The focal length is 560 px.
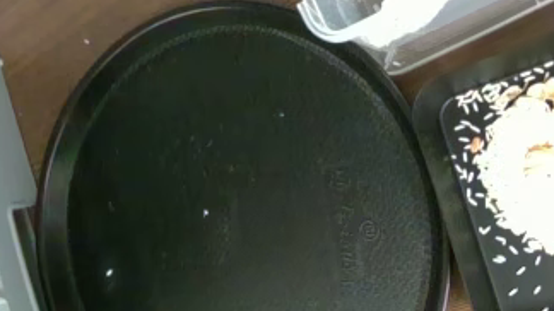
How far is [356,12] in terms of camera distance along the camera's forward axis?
1.210 feet

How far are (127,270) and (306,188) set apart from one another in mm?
185

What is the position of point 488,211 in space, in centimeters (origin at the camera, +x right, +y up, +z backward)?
(14.1, -3.7, -35.4)

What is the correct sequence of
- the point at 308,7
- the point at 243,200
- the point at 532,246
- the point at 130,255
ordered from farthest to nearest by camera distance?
the point at 130,255 > the point at 243,200 > the point at 532,246 > the point at 308,7

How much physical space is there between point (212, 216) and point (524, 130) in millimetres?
246

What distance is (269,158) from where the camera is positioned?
43.1cm

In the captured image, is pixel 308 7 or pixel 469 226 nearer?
pixel 308 7

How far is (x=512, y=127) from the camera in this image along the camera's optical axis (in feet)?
1.138

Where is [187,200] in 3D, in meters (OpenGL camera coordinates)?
(-0.071, -0.037, -0.465)

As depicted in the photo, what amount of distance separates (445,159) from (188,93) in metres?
0.216

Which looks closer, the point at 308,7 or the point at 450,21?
the point at 308,7

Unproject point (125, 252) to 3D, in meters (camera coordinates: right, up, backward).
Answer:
(-0.128, -0.084, -0.494)

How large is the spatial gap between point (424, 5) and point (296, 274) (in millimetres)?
214

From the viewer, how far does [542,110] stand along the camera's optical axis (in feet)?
1.109

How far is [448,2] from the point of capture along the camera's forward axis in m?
0.351

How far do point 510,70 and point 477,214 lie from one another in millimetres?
97

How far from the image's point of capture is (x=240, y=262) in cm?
44.2

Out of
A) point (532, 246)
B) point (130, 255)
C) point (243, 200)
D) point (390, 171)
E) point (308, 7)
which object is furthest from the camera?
point (130, 255)

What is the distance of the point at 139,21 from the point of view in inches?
19.52

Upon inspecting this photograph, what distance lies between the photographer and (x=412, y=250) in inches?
14.89

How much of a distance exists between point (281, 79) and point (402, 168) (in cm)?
11.6

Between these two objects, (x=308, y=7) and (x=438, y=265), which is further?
(x=438, y=265)

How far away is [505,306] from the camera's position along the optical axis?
1.150 ft
